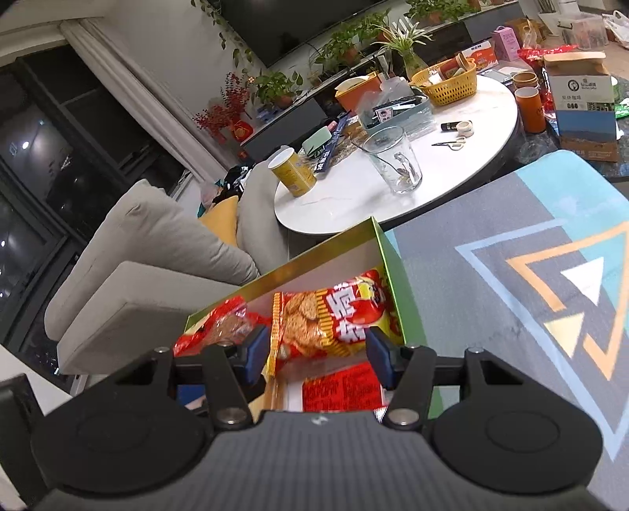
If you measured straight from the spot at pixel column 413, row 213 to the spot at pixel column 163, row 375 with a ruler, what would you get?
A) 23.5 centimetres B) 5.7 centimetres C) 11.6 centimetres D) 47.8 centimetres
D)
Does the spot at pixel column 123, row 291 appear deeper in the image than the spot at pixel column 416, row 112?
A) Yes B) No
B)
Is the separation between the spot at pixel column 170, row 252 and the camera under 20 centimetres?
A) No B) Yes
A)
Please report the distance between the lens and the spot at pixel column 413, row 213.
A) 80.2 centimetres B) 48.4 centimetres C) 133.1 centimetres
B)
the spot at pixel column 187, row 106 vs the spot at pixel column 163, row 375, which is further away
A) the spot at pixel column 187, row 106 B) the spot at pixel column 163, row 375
A)
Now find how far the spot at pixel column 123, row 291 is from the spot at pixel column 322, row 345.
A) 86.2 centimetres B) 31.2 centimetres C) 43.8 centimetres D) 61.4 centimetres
B)
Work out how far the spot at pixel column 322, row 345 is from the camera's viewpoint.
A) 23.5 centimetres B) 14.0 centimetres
A)
